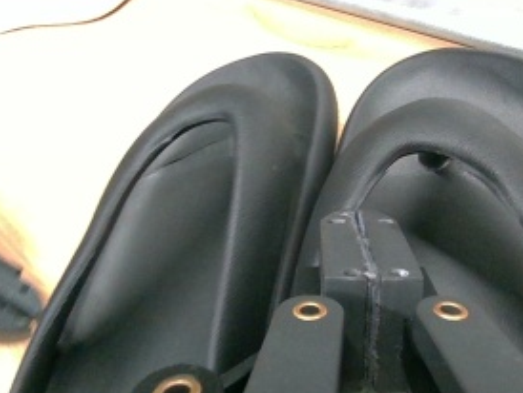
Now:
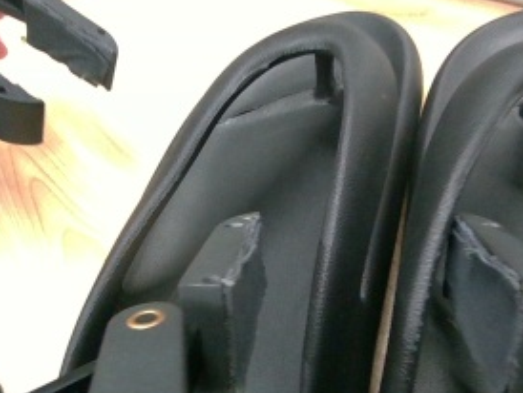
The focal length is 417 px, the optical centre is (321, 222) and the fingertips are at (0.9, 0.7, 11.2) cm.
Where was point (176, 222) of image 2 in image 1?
[109, 274]
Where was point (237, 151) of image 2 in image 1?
[167, 201]
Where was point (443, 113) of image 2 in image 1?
[340, 172]
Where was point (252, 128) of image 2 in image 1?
[181, 177]
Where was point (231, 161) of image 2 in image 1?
[161, 211]
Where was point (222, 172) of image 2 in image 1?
[157, 224]
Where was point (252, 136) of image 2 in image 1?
[181, 184]
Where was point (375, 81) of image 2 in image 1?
[265, 154]
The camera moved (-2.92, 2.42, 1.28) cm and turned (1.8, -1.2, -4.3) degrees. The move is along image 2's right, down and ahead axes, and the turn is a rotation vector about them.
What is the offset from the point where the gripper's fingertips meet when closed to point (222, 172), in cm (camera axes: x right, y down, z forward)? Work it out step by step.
Match in image 1: (157, 224)
Lens distortion: small
Without the rotation = (157, 224) rotated by (-1.8, 1.2, 4.3) degrees = (167, 225)
Shift in x = 167 − 222 = -55 px
Pixels from centre = 167 − 321 = -154 px
Depth = (focal length × move right − pixels from centre × move ahead) / shift = (417 × (-2.92) − (-154) × 1.28) / (-55) = (-1217.64 − (-197.12)) / (-55) = -1020.52 / (-55) = 18.6 cm
Right of the camera = (x − centre x) × depth / focal length = (222 − 321) × 18.6 / 417 = -4.4 cm
Down from the camera = (y − centre y) × depth / focal length = (172 − 222) × 18.6 / 417 = -2.2 cm
Offset = (right, down, depth) − fingertips = (-4.4, -2.2, 18.6) − (0.9, 0.7, 11.2) = (-5.3, -2.9, 7.4) cm
Would the fingertips close on that exact spot? no
